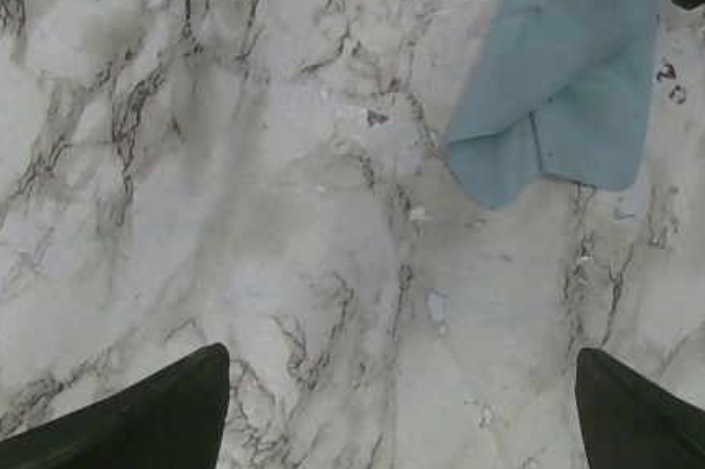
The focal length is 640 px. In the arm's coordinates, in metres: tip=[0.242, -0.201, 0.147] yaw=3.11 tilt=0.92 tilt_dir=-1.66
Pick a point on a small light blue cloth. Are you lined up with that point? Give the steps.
Small light blue cloth: at (557, 95)
Spot straight below the gripper: (393, 340)
Offset right in the picture ≈ 0.075 m
Offset up in the picture ≈ 0.110 m
Picture right, in the arm's axes = (cos(yaw), sin(yaw)) = (cos(3.11), sin(3.11)) = (-1.000, 0.032)
Picture up, in the arm's axes = (-sin(yaw), cos(yaw)) = (-0.032, -1.000)
Move = offset right · picture right + offset up · picture up = 0.075 · (-1.000, 0.032) + 0.110 · (-0.032, -1.000) = (-0.079, -0.108) m
Goal = tip + move = (0.242, -0.201) + (-0.079, -0.108) = (0.163, -0.309) m
Length of the move = √((-0.079)² + (-0.108)²) = 0.134 m
Lined up (within 0.02 m)? 0.134 ≥ 0.02, so no
